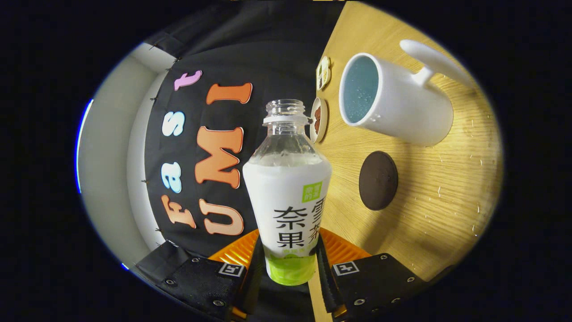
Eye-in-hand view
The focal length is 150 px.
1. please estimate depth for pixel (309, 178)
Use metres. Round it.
0.08 m.
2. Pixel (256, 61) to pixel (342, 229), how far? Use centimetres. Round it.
106 cm.
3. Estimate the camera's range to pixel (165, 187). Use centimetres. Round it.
73 cm.
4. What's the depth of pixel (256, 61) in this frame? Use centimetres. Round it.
67 cm.
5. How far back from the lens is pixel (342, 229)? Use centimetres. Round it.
32 cm.
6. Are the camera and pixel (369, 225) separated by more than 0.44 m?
No.
